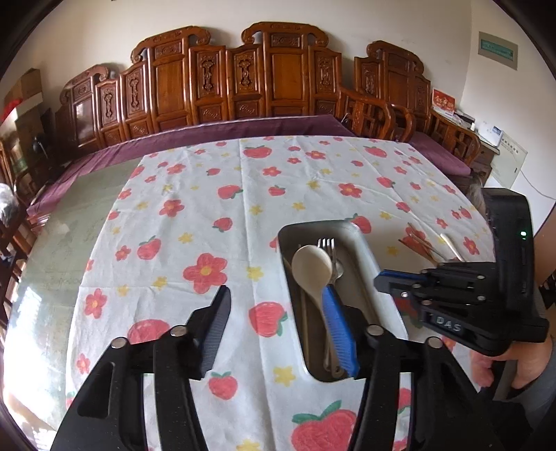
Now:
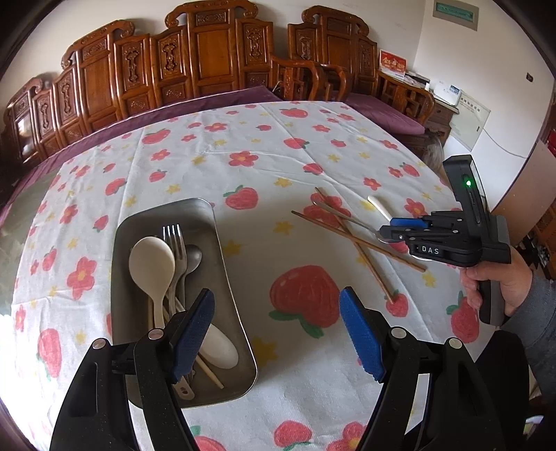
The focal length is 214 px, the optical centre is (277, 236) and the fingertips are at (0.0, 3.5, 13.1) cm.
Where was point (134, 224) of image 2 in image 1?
[290, 232]
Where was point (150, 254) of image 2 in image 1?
[311, 260]
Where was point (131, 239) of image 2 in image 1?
[287, 245]
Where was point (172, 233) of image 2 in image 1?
[327, 246]
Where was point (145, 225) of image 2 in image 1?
[298, 234]
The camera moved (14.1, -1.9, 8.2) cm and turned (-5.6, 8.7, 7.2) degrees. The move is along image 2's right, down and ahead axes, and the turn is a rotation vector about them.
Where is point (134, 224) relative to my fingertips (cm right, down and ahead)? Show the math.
In image 1: (290, 232)
Lens distortion: too large to triangulate
Depth ≈ 21.5 cm
Right of the camera ≈ -17.2 cm
Down from the camera ≈ -1.4 cm
Offset = (right, down, depth) - fingertips = (-17.2, -1.4, 21.5) - (0.0, 3.5, 13.1) = (-17.2, -4.9, 8.4) cm
Between the fingers? no
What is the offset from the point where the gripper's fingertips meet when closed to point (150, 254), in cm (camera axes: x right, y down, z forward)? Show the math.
In image 1: (311, 260)
Lens distortion: too large to triangulate
Depth ≈ 20.1 cm
Right of the camera ≈ -13.7 cm
Down from the camera ≈ 2.0 cm
Offset = (right, down, depth) - fingertips = (-13.7, 2.0, 20.1) - (0.0, 3.5, 13.1) = (-13.7, -1.5, 7.0) cm
Between the fingers? no
